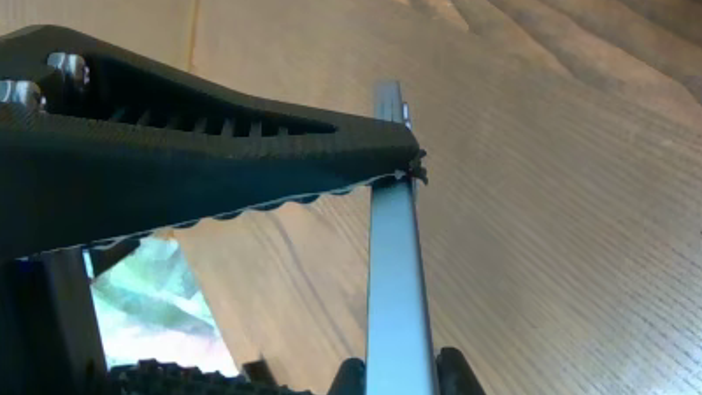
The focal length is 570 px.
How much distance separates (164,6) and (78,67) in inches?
26.84

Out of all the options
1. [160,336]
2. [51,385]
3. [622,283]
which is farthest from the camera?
[160,336]

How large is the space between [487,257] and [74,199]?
261mm

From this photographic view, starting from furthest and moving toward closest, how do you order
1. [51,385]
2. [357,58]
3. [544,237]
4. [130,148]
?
[357,58], [544,237], [51,385], [130,148]

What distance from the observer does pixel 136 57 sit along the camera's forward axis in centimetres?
11.1

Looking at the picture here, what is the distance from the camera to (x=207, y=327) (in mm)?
1025

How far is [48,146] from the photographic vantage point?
0.233 ft

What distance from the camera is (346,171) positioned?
9.2 centimetres

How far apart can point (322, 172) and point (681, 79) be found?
18.6cm

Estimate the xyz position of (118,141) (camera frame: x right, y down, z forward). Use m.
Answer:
(-0.030, -0.007, 0.076)

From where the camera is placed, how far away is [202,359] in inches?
41.02

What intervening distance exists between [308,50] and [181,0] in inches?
12.87

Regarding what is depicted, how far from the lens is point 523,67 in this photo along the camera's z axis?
0.920 feet

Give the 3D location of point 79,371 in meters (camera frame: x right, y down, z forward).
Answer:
(-0.062, 0.040, 0.134)

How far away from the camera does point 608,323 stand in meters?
0.245

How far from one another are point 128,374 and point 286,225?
37.7 cm

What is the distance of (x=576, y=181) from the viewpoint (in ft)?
0.840

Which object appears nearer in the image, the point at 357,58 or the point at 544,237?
the point at 544,237

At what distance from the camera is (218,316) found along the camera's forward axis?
2.334 ft

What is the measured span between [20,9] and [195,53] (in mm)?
195

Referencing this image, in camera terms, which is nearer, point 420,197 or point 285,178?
point 285,178

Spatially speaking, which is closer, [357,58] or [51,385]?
[51,385]

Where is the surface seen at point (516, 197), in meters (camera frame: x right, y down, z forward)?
(0.085, 0.000, 0.287)
